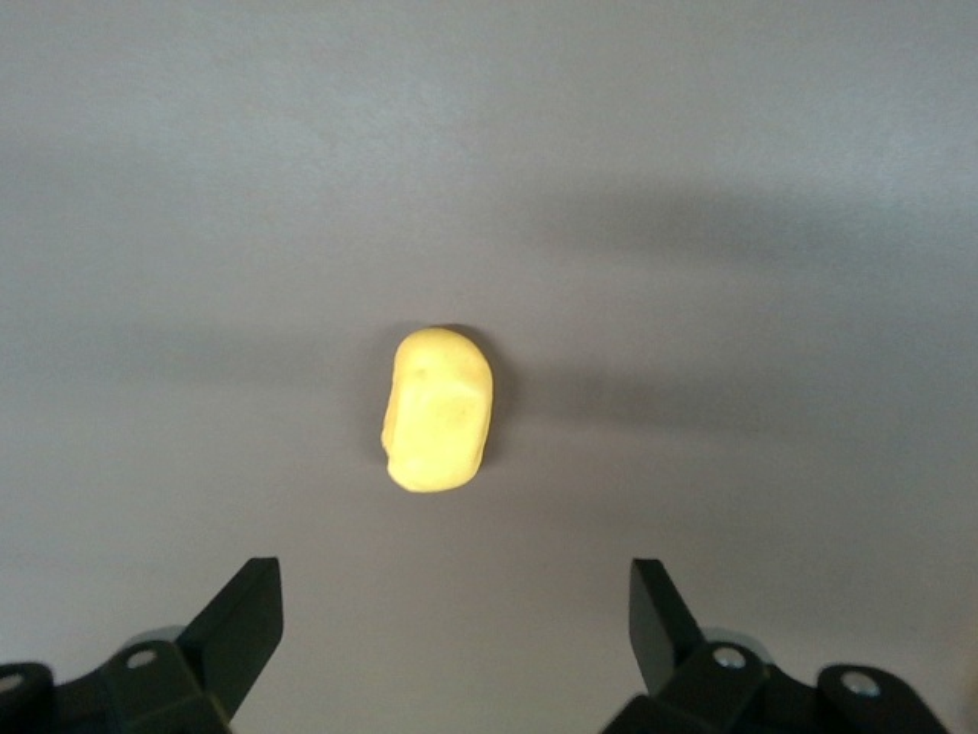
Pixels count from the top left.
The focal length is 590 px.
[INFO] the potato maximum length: 0.087 m
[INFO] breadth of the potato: 0.053 m
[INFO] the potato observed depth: 0.297 m
